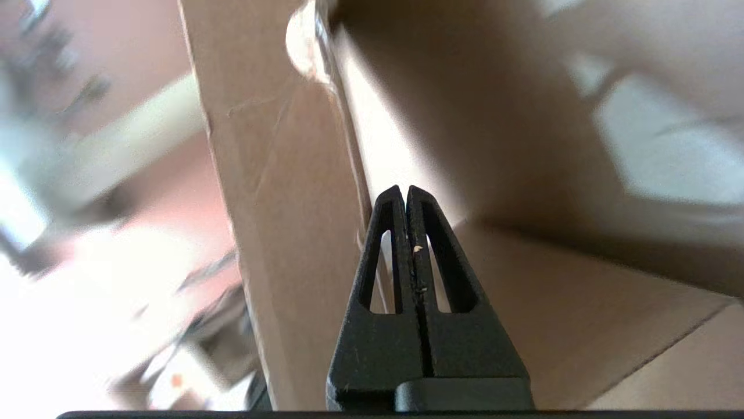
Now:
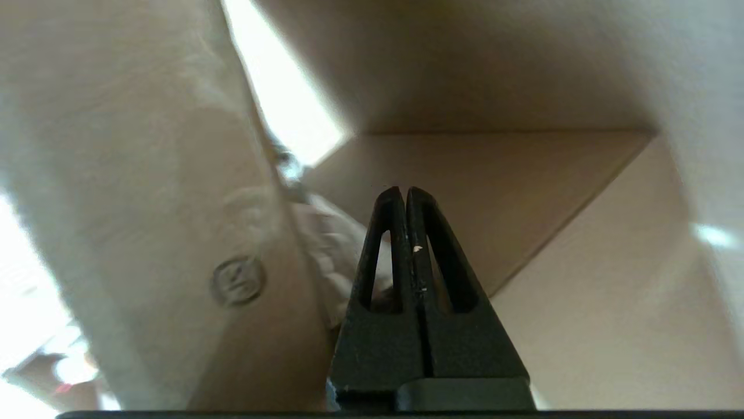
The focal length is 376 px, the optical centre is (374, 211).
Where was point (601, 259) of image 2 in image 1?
out of view
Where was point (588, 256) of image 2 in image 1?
out of view
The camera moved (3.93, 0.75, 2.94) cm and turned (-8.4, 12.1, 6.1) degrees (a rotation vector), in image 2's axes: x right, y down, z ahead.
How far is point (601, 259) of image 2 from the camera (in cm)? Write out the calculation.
Match in image 1: out of view, so can't triangulate
Depth ≈ 13.8 cm
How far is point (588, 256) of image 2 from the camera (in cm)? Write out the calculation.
Match in image 1: out of view, so can't triangulate
Depth ≈ 13.6 cm
